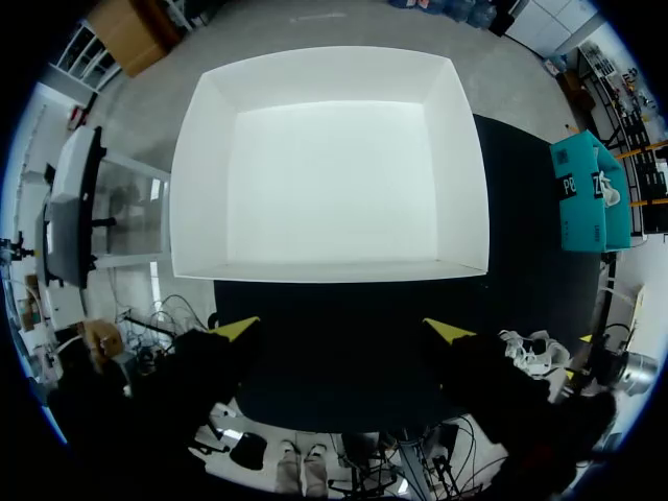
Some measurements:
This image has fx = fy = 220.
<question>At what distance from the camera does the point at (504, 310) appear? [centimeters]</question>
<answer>Approximately 35.2 centimeters.</answer>
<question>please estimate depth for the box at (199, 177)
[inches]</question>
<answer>Approximately 10.5 inches.</answer>
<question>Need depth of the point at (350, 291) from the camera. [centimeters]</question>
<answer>Approximately 35.5 centimeters.</answer>
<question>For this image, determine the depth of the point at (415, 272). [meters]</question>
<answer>Approximately 0.239 meters.</answer>
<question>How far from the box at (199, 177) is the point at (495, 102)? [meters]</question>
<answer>Approximately 1.903 meters.</answer>
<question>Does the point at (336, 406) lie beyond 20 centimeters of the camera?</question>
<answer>Yes.</answer>
